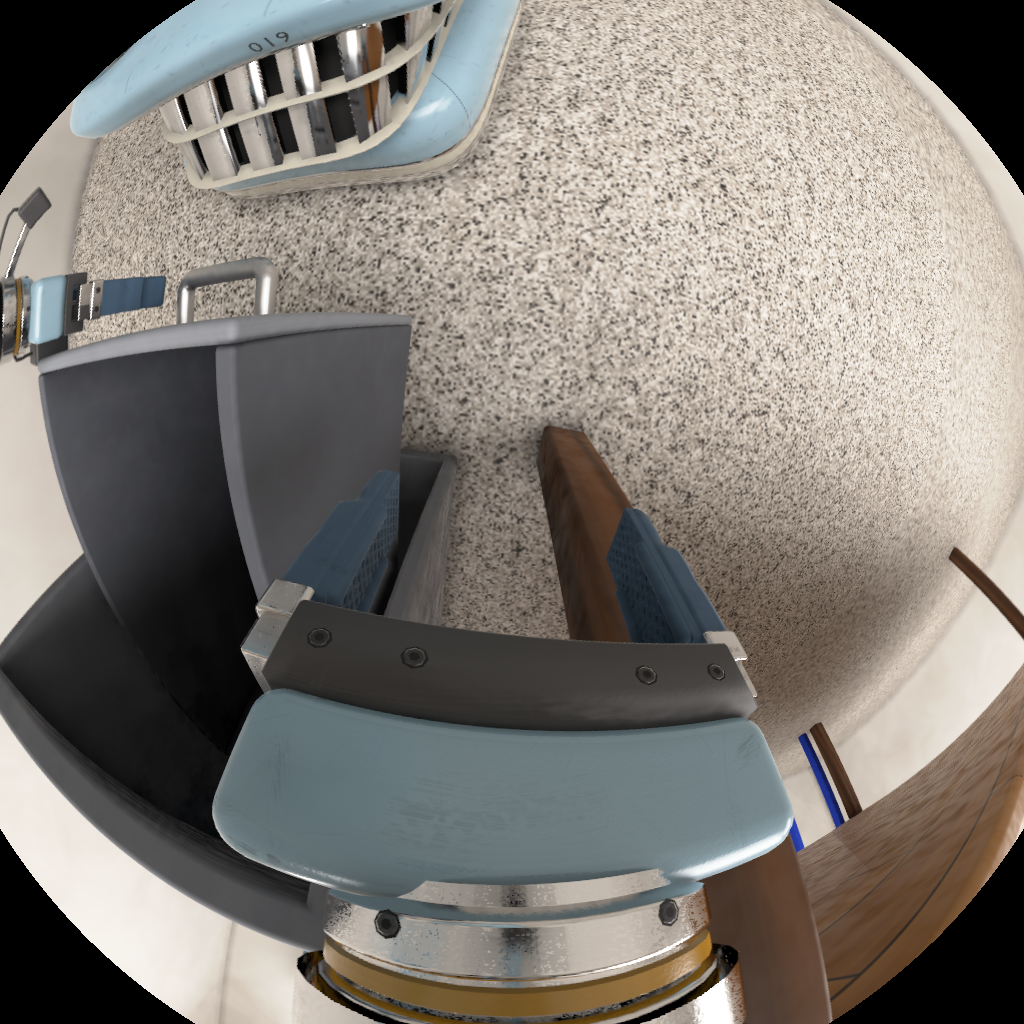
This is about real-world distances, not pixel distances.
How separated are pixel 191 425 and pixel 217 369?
1.051 feet

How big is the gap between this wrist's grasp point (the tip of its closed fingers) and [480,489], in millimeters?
458

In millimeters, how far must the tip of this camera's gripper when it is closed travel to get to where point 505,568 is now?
546

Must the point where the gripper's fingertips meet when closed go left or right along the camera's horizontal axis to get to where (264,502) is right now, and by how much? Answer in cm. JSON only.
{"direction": "left", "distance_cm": 12.8}

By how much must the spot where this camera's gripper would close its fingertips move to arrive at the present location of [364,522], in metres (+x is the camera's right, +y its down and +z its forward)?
(-0.045, 0.001, -0.047)

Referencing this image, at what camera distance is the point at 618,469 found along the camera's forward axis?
592 mm

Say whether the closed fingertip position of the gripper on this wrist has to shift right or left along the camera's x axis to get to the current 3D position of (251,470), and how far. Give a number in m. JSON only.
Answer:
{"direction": "left", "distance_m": 0.125}

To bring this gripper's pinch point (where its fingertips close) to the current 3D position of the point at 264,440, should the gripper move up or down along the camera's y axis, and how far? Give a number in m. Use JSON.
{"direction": "up", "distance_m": 0.038}

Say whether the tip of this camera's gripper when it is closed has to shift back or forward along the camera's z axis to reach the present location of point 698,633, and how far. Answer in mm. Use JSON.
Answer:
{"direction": "back", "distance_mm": 66}

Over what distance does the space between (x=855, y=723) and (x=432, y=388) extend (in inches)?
147.16

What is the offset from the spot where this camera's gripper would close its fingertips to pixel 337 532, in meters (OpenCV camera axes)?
(-0.051, 0.003, -0.055)

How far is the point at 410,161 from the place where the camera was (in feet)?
0.94

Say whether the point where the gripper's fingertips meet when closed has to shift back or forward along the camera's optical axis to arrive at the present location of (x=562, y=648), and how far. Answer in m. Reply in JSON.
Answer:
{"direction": "back", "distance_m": 0.088}

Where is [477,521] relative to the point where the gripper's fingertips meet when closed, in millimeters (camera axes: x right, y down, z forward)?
(-60, 14, 484)

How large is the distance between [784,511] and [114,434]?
107.1 centimetres

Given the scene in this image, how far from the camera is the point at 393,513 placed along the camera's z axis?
0.14 metres

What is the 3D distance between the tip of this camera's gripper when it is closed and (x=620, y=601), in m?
0.06

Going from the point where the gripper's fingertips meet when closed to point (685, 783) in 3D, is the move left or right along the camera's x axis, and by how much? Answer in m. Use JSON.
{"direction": "right", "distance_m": 0.028}

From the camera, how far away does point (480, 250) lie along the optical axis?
1.381 feet

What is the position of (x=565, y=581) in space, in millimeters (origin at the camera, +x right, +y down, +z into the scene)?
(45, 59, 301)
